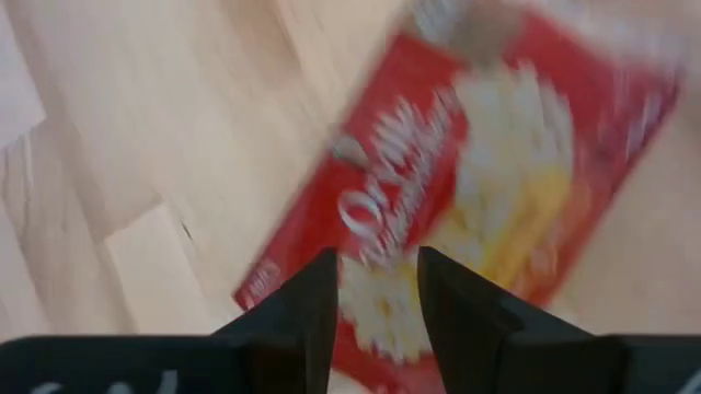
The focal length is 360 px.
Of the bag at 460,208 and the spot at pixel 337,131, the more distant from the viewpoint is the spot at pixel 337,131.
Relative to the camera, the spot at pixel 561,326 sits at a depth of 0.061 meters.
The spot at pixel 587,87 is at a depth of 0.124 meters.
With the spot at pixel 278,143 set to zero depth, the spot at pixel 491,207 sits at -0.031 meters.
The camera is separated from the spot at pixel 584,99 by 0.124 meters.
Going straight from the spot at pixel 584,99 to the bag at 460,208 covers 0.057 meters.
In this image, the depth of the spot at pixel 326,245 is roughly 0.139 meters.
